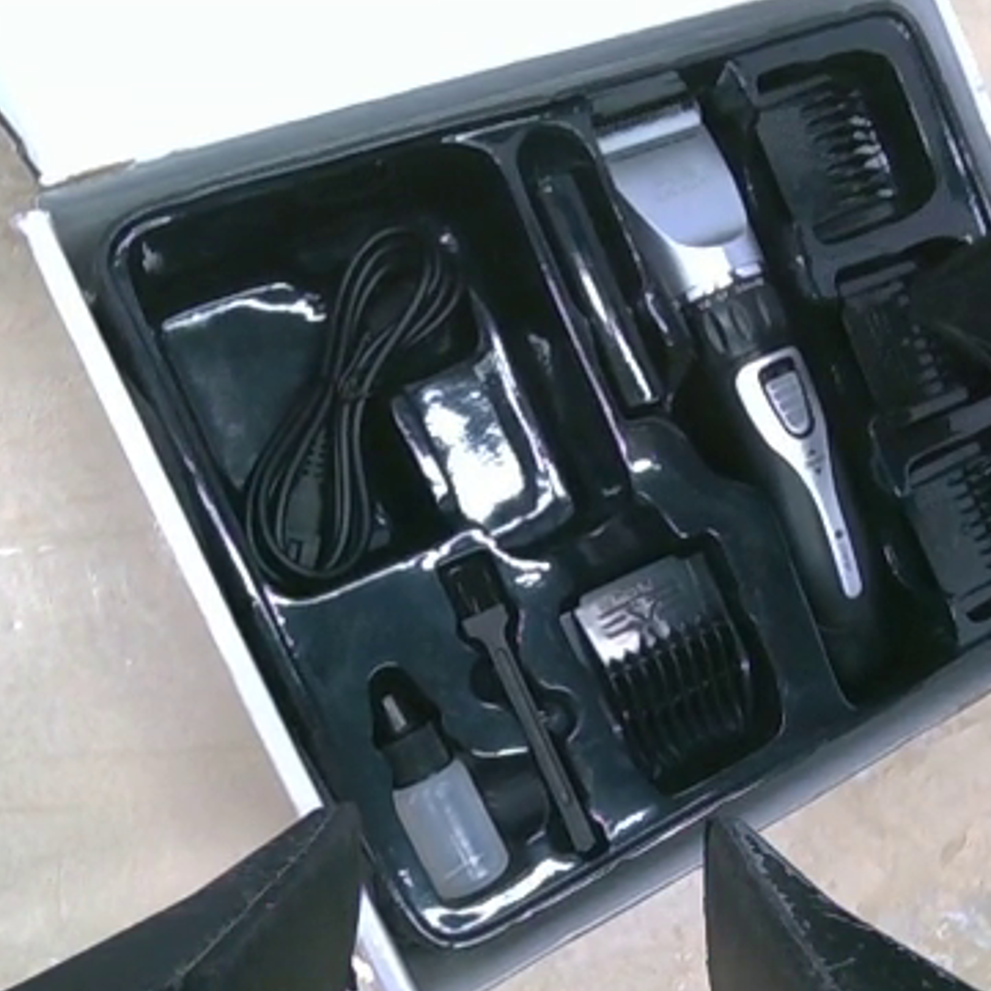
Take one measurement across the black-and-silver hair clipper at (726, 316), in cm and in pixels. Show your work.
Physical size ≈ 17.8 cm
Edges: (645, 113), (871, 676)
Apparent size = √((871 - 645)² + (676 - 113)²) = 607 px
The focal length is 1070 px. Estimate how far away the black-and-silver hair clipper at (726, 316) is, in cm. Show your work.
Depth = focal length × physical size / apparent size = 1070 × 17.8 / 607 = 31.4 cm
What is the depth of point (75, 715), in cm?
28.7
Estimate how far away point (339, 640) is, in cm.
26.0
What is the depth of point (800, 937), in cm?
9.9
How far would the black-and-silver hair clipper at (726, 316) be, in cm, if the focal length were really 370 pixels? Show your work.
Depth = focal length × physical size / apparent size = 370 × 17.8 / 607 = 10.9 cm
